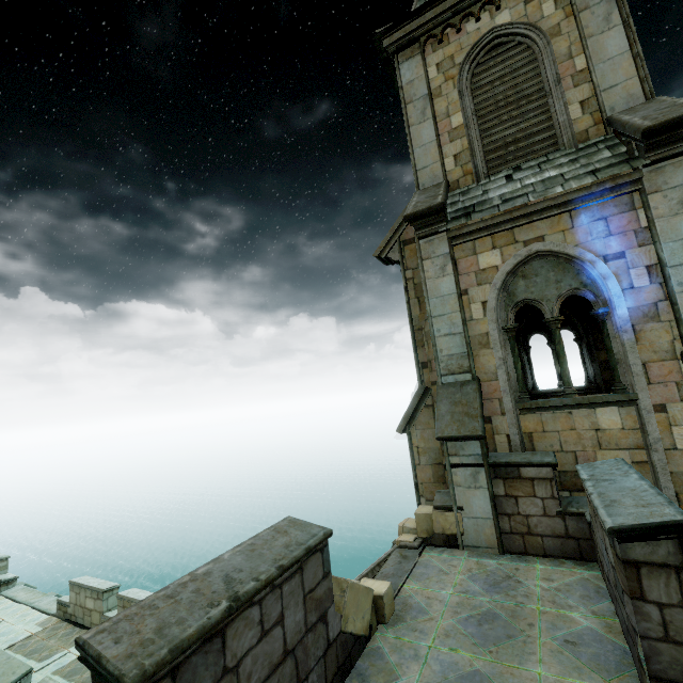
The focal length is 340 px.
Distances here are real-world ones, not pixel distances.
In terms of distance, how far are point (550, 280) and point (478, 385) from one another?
256 cm

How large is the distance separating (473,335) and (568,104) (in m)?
5.63

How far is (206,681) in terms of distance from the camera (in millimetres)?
2492

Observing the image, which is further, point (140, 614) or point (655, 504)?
point (655, 504)

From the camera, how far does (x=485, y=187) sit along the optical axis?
318 inches

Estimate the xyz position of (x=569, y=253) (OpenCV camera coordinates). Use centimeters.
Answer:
(443, -171, 664)

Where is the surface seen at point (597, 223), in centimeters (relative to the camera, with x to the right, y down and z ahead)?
(488, -225, 652)

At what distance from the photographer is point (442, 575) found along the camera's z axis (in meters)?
5.84

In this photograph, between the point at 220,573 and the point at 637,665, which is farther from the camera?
the point at 637,665

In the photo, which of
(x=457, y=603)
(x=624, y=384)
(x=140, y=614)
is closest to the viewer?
(x=140, y=614)

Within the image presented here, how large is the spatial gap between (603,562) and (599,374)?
827cm

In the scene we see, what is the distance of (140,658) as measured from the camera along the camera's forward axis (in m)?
2.22

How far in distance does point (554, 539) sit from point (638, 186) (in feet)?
21.3

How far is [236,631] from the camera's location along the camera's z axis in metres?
2.78

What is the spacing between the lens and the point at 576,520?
19.2ft

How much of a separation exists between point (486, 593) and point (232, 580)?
4.19 m

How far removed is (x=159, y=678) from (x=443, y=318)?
703cm

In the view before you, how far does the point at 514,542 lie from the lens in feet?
20.6

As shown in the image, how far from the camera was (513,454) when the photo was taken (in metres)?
6.74

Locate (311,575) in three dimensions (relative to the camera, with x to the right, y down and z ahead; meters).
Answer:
(-0.33, 2.54, 3.71)

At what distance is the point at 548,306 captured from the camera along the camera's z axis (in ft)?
22.4

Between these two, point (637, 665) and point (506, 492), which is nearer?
point (637, 665)

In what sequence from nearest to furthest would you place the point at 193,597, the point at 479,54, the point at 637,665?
the point at 193,597 < the point at 637,665 < the point at 479,54
